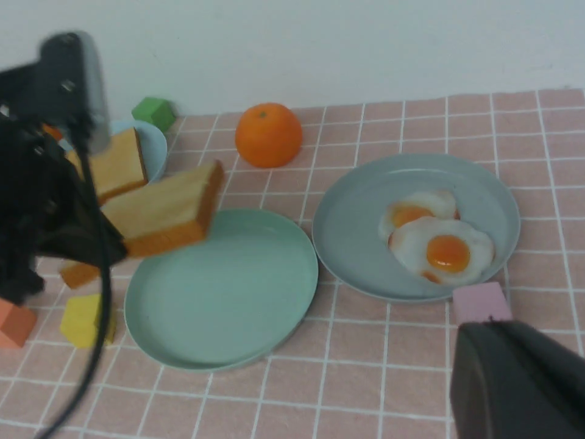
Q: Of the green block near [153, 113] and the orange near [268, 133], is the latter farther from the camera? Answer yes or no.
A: no
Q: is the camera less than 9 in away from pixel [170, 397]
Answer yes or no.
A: no
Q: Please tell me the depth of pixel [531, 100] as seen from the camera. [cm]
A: About 62.7 cm.
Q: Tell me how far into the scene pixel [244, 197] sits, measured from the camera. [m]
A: It's roughly 0.615 m from the lens.
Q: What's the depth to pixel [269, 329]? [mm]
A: Around 486 mm.
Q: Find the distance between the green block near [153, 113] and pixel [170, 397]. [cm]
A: Straight line: 38.9 cm.
